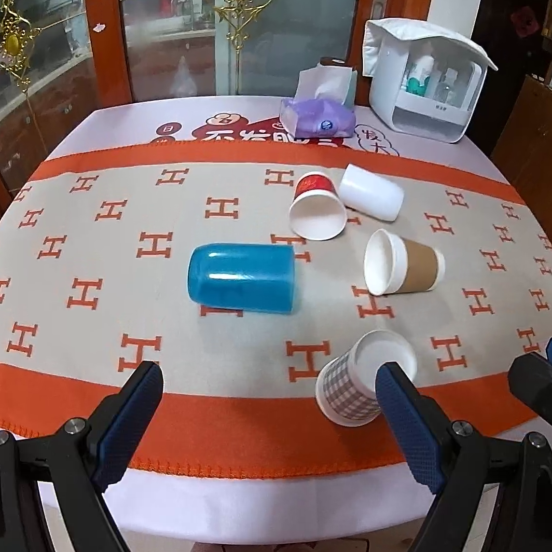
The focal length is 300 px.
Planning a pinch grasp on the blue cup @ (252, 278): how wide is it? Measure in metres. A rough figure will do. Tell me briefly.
The width of the blue cup @ (252, 278) is 0.06 metres.
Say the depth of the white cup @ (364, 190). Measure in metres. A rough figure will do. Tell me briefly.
Measured from the camera, the white cup @ (364, 190) is 0.38 metres away.
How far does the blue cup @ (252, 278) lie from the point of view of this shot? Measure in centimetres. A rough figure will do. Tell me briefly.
The blue cup @ (252, 278) has a depth from the camera of 28 centimetres.
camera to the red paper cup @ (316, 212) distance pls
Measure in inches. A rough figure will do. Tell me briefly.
From where the picture was taken, the red paper cup @ (316, 212) is about 14 inches away.
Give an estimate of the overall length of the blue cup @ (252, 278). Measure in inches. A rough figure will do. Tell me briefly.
The overall length of the blue cup @ (252, 278) works out to 4 inches.
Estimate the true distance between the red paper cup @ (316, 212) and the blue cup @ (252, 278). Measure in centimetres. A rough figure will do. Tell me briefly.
distance from the red paper cup @ (316, 212) to the blue cup @ (252, 278) is roughly 14 centimetres
